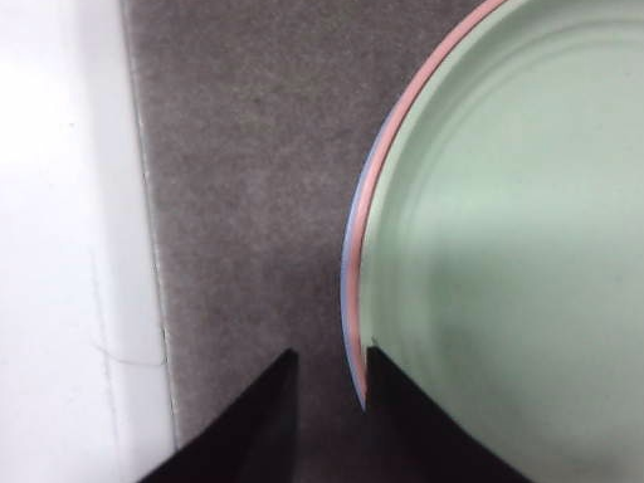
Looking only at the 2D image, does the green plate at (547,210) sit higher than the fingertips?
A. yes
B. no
A.
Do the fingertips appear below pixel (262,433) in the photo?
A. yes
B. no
B.
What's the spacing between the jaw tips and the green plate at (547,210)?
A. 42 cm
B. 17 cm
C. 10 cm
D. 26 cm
C.
